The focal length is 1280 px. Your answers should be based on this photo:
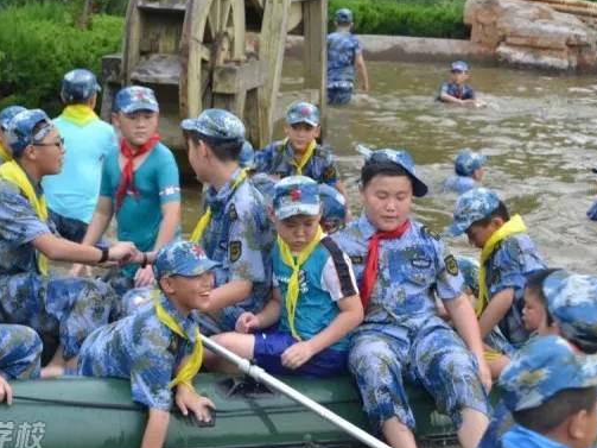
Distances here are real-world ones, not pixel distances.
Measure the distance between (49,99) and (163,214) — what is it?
220 inches

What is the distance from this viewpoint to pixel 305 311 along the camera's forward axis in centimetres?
596

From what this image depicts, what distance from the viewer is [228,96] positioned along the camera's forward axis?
11.6 m

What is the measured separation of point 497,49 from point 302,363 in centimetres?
1814

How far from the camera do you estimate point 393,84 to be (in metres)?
20.5

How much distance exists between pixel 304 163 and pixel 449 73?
13.8 m

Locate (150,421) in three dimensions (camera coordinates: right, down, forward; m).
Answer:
(-0.63, 0.84, 5.48)

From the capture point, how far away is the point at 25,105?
38.5 ft

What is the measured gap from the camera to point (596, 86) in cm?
2104

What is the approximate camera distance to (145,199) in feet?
22.8

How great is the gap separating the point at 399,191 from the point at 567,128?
37.4ft

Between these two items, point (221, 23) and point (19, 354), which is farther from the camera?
point (221, 23)

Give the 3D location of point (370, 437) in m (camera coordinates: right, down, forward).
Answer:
(0.31, 0.91, 5.47)

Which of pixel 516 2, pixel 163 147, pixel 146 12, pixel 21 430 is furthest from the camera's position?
pixel 516 2

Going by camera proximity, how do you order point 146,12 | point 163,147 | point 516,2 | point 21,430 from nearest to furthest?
point 21,430, point 163,147, point 146,12, point 516,2

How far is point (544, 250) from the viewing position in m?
10.6

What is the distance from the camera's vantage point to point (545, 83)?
21138 millimetres

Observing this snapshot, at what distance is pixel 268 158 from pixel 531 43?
1440cm

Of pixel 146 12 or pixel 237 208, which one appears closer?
pixel 237 208

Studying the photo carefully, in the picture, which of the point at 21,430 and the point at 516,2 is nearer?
the point at 21,430

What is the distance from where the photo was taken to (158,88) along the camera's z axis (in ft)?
37.8

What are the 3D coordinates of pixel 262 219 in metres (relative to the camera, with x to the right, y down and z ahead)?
(-0.17, -0.02, 6.15)

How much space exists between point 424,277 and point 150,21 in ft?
21.0
